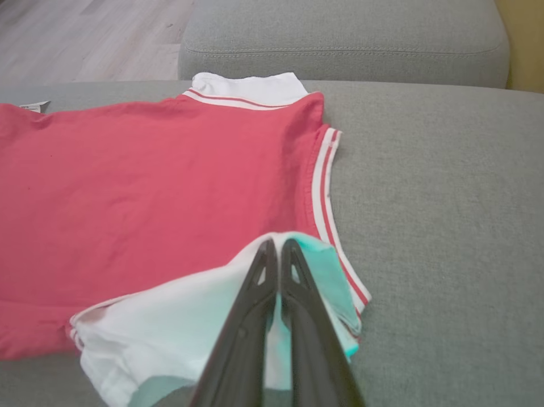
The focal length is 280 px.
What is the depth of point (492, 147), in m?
0.255
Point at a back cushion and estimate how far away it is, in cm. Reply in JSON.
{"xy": [342, 38], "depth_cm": 41.5}
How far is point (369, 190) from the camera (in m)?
0.236
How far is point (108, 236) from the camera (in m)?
0.235
